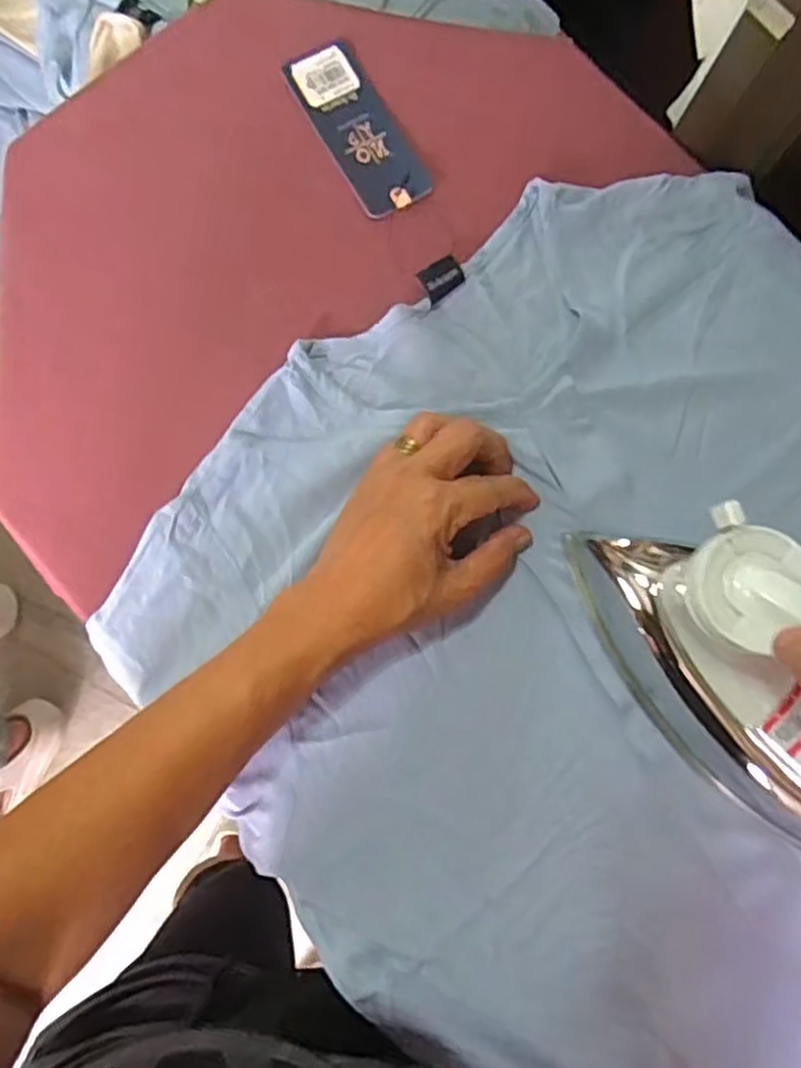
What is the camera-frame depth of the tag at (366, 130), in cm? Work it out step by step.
Edge pixels: (311, 52), (407, 208)
Physical span parallel to the image plane ≈ 11.4 cm
Span in pixels = √((407 − 311)² + (208 − 52)²) = 183 px
Focal length ≈ 740 px
Depth = focal length × physical span ÷ span in pixels = 740 × 11.4 ÷ 183 = 46.1 cm
